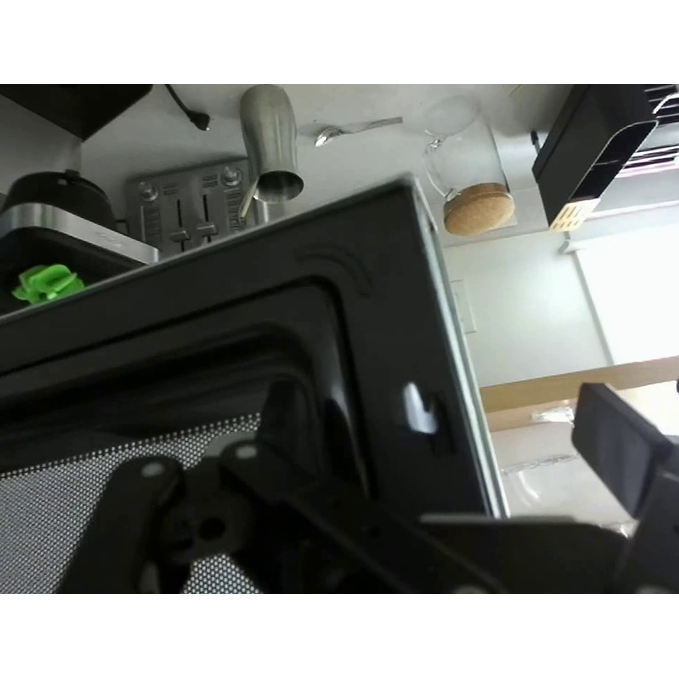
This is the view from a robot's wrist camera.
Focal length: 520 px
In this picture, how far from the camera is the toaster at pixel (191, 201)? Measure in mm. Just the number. 894
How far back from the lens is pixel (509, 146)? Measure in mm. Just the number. 1003
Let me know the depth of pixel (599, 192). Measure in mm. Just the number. 865
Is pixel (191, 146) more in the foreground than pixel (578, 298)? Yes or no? Yes.
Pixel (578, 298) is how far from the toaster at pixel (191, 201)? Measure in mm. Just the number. 796
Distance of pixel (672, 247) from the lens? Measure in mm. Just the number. 1089
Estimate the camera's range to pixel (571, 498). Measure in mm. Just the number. 884
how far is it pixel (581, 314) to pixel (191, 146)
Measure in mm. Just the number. 826
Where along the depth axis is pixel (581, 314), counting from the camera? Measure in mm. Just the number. 1081
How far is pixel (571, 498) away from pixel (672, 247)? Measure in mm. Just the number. 587
